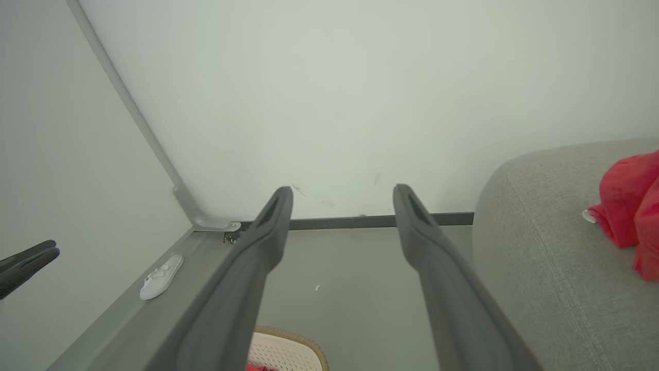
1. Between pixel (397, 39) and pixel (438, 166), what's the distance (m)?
0.322 metres
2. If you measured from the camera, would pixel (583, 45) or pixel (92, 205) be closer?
pixel (583, 45)
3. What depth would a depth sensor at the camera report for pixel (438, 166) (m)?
0.666 metres
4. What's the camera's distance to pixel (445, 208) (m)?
0.735 metres
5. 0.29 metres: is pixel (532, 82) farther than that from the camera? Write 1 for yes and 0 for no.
1
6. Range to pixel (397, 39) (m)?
0.529 metres
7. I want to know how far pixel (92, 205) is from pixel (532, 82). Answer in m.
1.103 metres
